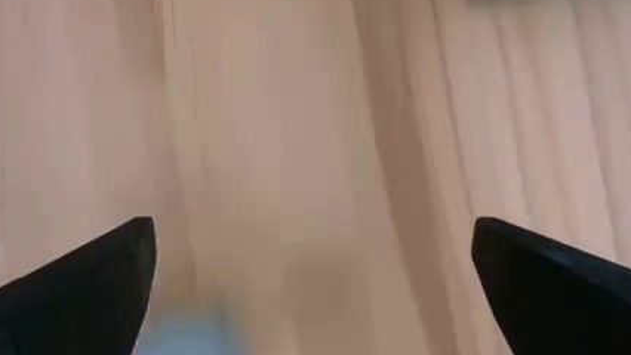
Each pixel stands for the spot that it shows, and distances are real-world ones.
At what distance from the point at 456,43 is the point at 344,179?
4.30 inches

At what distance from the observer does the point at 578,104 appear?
0.312 m

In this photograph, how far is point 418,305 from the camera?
0.282 meters

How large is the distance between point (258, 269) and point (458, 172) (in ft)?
0.427

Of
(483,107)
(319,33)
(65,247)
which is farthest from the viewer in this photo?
(483,107)

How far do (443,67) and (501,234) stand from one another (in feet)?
0.688

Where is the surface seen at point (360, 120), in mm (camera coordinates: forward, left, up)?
(276, -25, 33)

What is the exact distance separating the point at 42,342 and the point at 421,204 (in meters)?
0.243

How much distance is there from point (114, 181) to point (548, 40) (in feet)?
0.898

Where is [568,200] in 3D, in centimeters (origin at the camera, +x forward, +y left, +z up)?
(30.8, -15.5, -1.4)

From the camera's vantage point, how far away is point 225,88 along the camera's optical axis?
0.257 meters

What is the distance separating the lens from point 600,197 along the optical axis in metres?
0.314

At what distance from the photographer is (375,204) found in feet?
0.909

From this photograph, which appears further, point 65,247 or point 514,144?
point 514,144

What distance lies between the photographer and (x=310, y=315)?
0.266 meters

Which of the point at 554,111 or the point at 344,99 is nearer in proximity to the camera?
the point at 344,99

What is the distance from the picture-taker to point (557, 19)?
31.0 centimetres

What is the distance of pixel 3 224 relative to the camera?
22.8cm

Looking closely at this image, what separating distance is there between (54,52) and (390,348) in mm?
243

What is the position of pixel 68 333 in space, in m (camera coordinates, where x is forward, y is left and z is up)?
(0.067, 0.035, -0.022)

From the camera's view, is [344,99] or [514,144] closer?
[344,99]

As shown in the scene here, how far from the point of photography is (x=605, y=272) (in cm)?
8.1

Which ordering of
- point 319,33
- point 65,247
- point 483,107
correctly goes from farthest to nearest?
point 483,107 > point 319,33 > point 65,247
